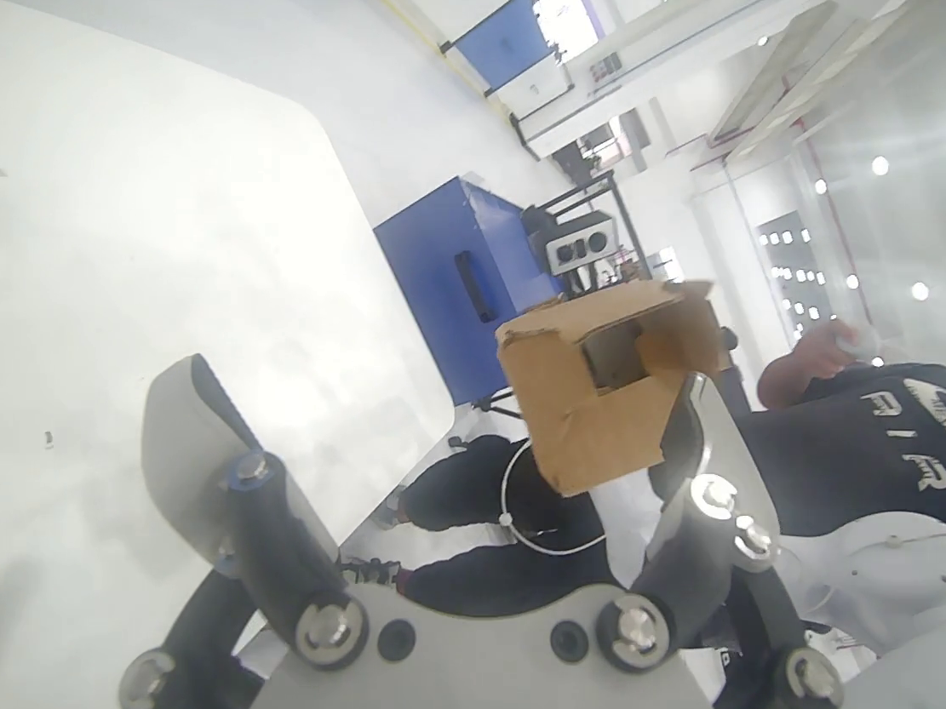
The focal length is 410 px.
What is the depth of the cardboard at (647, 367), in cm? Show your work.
Real size ≈ 8.6 cm
Edges: (522, 412), (721, 342)
Size in pixels = √((721 - 522)² + (412 - 342)²) = 211 px
Distance = focal length × real size / size in pixels = 410 × 8.6 / 211 = 16.7 cm
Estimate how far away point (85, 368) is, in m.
0.289
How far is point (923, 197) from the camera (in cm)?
432.3
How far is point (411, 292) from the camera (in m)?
0.797
